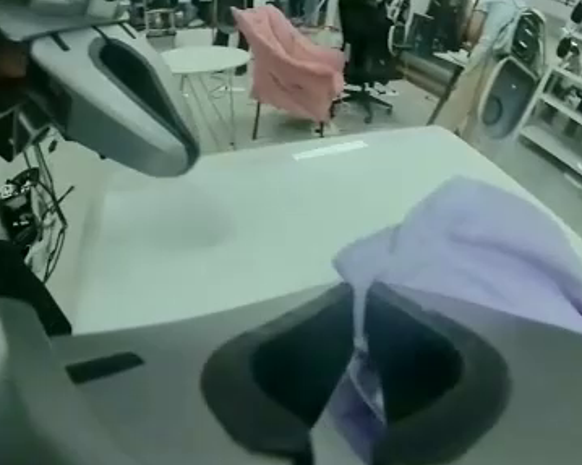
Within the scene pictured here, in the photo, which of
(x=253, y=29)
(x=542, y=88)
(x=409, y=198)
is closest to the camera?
(x=409, y=198)

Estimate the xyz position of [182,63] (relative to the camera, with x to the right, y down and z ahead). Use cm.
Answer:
(-52.0, -68.7, 91.0)

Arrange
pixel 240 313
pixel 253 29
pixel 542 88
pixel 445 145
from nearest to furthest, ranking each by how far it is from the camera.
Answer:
pixel 240 313 < pixel 445 145 < pixel 253 29 < pixel 542 88

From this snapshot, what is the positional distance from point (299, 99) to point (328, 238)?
1408 millimetres

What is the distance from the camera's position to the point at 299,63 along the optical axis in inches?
46.20

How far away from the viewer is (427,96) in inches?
97.55

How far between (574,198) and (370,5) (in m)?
2.587

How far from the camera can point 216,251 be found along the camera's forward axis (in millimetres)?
242

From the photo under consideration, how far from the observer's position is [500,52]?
688 mm

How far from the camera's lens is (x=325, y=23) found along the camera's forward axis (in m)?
3.178

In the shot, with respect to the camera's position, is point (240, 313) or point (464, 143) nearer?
point (240, 313)

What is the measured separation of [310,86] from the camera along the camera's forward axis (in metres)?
1.288

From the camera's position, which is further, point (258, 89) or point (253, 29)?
point (258, 89)

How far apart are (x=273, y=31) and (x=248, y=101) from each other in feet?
2.334

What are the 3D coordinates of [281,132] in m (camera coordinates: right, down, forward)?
(-0.096, -0.730, 1.733)

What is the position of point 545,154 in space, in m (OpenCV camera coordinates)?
(2.920, -0.733, 1.758)

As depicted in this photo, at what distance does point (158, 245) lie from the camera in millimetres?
244

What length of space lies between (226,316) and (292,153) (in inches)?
8.90

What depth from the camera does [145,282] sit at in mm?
222

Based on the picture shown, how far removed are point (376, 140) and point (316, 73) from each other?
1.108 m

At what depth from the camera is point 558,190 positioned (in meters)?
1.401

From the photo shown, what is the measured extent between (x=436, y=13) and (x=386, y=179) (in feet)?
19.323
